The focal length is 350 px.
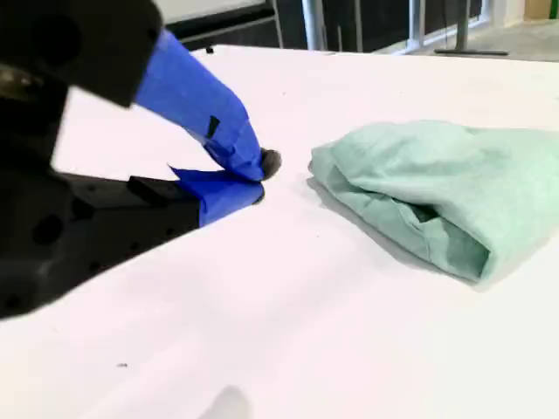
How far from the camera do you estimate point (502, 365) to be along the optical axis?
12.2 centimetres

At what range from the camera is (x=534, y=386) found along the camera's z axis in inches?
4.47

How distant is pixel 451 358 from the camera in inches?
5.08

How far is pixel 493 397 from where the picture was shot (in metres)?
0.115

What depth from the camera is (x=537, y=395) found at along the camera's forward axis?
0.111m

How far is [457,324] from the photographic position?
13.9 centimetres

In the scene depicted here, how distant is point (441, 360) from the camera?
0.130 metres
